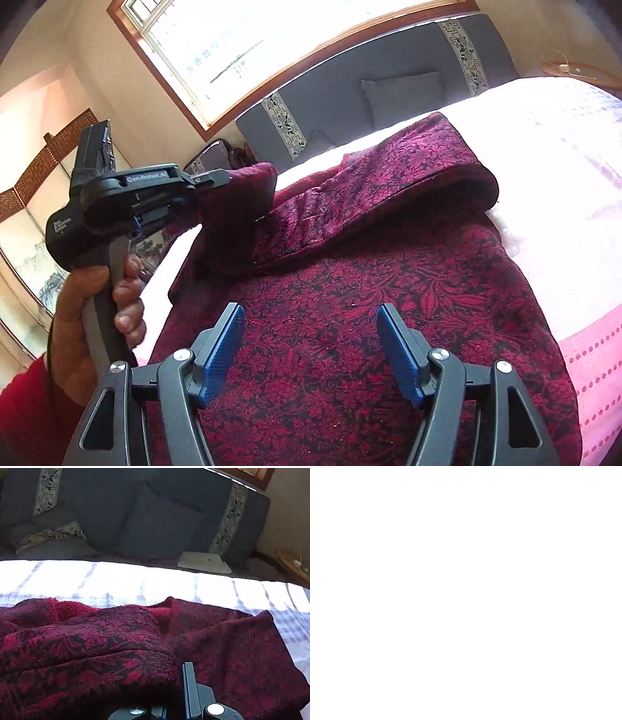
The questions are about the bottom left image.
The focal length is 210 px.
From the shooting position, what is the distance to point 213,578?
1.488ft

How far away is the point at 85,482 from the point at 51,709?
1078 millimetres

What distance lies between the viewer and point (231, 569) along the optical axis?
1260mm

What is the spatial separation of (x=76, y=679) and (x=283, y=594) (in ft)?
1.816

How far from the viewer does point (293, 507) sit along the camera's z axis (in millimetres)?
1355

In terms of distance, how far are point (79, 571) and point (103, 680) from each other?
0.980ft

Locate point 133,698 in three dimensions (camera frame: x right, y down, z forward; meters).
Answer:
(-0.010, 0.044, 0.081)

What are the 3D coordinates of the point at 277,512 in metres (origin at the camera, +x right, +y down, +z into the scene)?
(0.937, -0.668, 1.363)

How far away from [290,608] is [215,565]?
738 millimetres

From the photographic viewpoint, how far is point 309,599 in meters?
0.532

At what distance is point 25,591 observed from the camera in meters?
0.283

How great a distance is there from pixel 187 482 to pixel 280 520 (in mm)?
925

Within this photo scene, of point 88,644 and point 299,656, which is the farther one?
point 299,656

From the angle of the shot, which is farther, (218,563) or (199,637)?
(218,563)

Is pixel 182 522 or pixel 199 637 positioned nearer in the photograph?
pixel 199 637

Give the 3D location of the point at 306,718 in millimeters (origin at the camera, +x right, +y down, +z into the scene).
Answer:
(225, 183, 211)

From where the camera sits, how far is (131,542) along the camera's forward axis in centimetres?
102.3

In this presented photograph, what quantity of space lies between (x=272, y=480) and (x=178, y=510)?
0.885 metres

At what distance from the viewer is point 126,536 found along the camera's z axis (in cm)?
102.3

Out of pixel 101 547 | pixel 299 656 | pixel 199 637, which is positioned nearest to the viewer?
pixel 199 637

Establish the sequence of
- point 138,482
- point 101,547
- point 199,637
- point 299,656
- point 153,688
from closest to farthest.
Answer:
1. point 153,688
2. point 199,637
3. point 299,656
4. point 138,482
5. point 101,547

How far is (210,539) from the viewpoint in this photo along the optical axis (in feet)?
3.891

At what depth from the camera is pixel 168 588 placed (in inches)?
14.92
